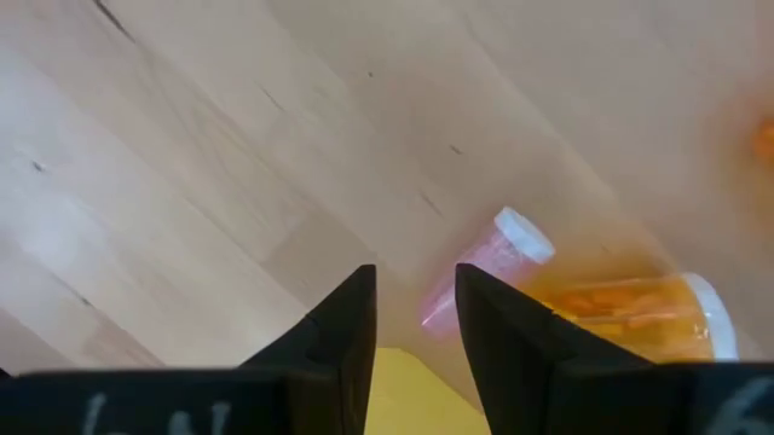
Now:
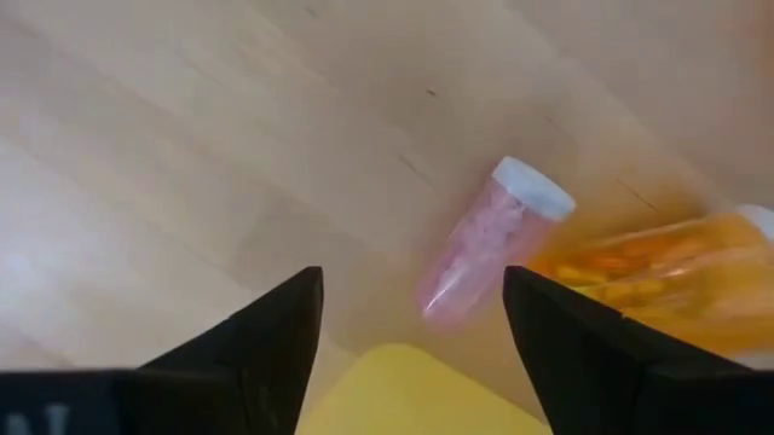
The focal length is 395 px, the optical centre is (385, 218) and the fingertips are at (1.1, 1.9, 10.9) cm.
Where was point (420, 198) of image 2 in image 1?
[433, 230]
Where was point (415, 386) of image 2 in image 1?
[404, 387]
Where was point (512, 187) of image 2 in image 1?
[507, 232]
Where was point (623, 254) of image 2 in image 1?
[592, 299]
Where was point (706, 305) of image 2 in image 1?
[651, 349]
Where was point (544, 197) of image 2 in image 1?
[532, 243]
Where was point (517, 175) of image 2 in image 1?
[513, 223]
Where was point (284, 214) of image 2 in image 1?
[321, 225]
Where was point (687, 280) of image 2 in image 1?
[641, 328]
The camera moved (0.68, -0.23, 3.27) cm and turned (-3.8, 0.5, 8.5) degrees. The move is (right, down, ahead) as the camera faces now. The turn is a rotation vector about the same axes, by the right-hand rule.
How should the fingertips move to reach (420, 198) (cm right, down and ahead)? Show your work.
Match in image 1: (433, 230)
Lens distortion: small
Without the rotation = (433, 230) rotated by (3.8, -0.5, -8.5) degrees = (429, 197)
Disparity in x = 429 - 420 = 9 px, too small to triangulate
Estimated depth ≈ 14.0 cm
Right of the camera = (x - centre x) * depth / focal length = (420 - 385) * 14.0 / 395 = 1.2 cm
Down from the camera = (y - centre y) * depth / focal length = (198 - 218) * 14.0 / 395 = -0.7 cm
Offset = (right, down, depth) - fingertips = (1.2, -0.7, 14.0) - (1.1, 1.9, 10.9) = (0.1, -2.6, 3.1) cm
Would the fingertips close on that exact spot? no
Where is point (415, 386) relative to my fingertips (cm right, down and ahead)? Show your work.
Match in image 1: (404, 387)
Lens distortion: small
Without the rotation = (404, 387) rotated by (3.8, -0.5, -8.5) degrees = (422, 353)
Disparity in y = 353 - 386 = -33 px
Pixels from centre = 353 - 218 = 135 px
Depth = (focal length * move down - pixels from centre * move ahead) / disparity = (395 * (-0.23) - 135 * 3.27) / (-33) = (-90.85 - 441.45) / (-33) = -532.3 / (-33) = 16.1 cm
Right of the camera = (x - centre x) * depth / focal length = (415 - 385) * 16.1 / 395 = 1.2 cm
Down from the camera = (y - centre y) * depth / focal length = (386 - 218) * 16.1 / 395 = 6.8 cm
Offset = (right, down, depth) - fingertips = (1.2, 6.8, 16.1) - (1.1, 1.9, 10.9) = (0.1, 4.9, 5.2) cm
Would the fingertips close on that exact spot? no
